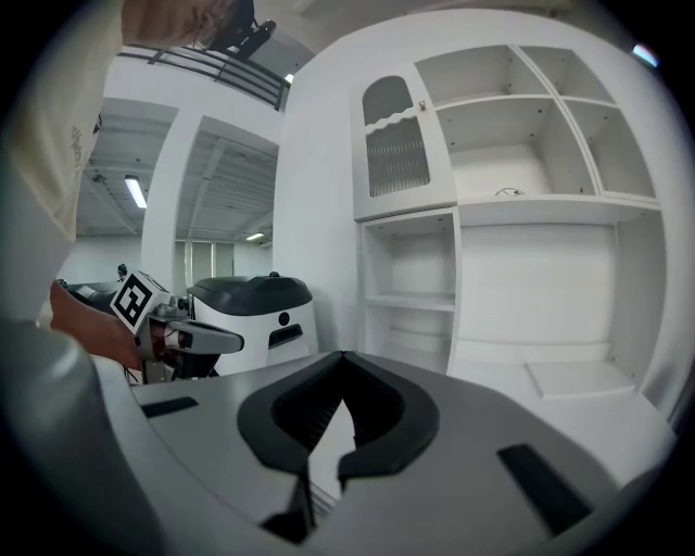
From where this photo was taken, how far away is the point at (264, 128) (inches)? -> About 47.9 in
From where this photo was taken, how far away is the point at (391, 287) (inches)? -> About 27.1 in
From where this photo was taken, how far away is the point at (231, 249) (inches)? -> About 225.0 in
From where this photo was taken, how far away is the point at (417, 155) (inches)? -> About 14.9 in
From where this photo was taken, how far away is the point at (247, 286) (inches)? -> About 21.8 in
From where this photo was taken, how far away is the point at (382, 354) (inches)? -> About 23.6 in
